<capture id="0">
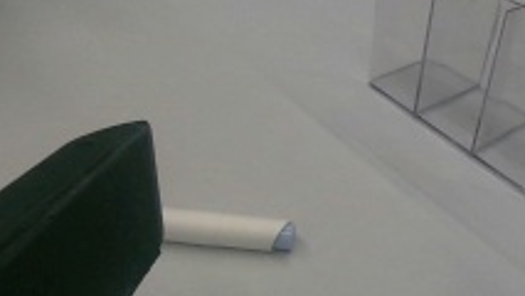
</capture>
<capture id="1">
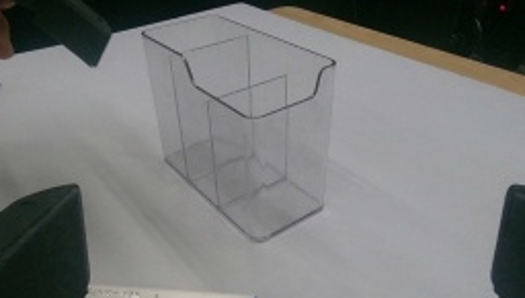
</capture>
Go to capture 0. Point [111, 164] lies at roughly 3.0 inches from the camera.
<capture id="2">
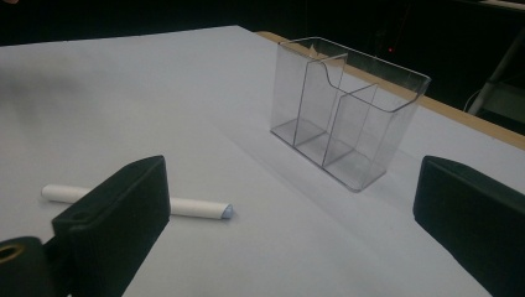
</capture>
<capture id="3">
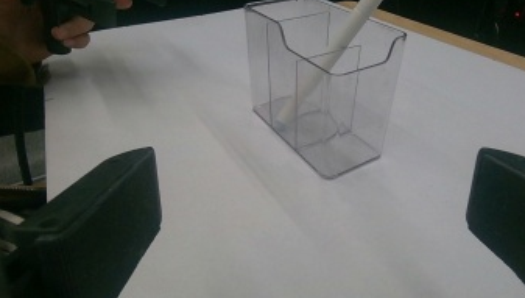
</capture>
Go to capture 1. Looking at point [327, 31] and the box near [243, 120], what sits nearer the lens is the box near [243, 120].
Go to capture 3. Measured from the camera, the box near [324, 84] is 8.3 inches away.
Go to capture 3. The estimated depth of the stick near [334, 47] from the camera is 10.7 inches.
